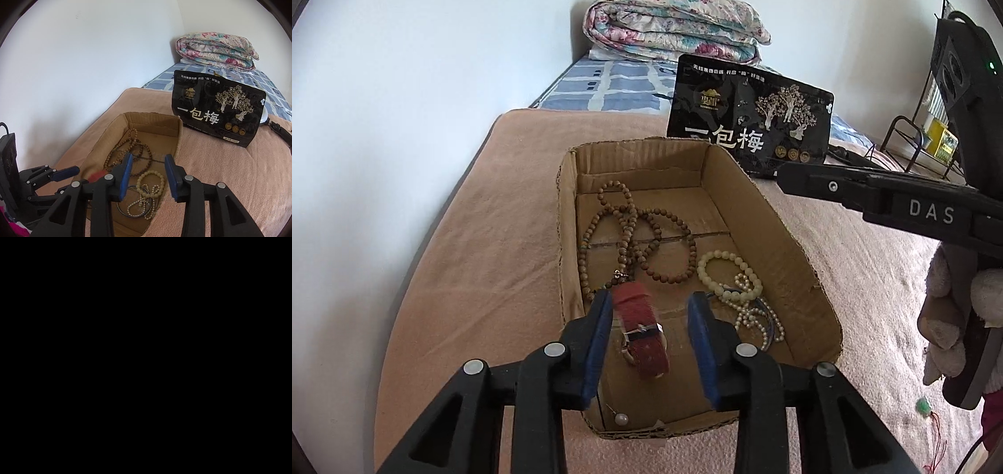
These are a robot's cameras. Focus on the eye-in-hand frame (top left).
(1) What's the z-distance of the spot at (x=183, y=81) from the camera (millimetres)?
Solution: Roughly 249 millimetres from the viewpoint.
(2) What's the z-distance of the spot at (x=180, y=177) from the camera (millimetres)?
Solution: Roughly 76 millimetres from the viewpoint.
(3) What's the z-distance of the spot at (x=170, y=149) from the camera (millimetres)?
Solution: Roughly 259 millimetres from the viewpoint.
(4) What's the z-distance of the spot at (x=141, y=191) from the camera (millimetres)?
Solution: Roughly 190 millimetres from the viewpoint.
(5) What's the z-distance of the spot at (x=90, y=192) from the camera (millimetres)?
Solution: Roughly 64 millimetres from the viewpoint.
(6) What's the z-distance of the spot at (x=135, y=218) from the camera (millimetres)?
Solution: Roughly 155 millimetres from the viewpoint.
